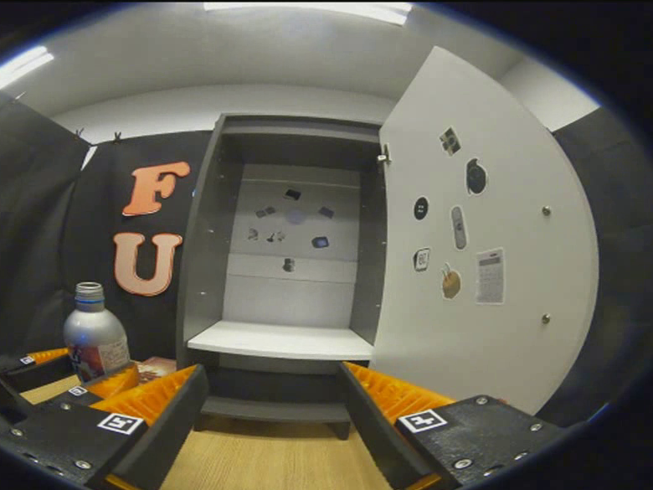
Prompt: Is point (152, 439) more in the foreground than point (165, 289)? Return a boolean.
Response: True

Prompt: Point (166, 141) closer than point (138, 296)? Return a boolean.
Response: False

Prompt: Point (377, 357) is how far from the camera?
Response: 18.5 inches.

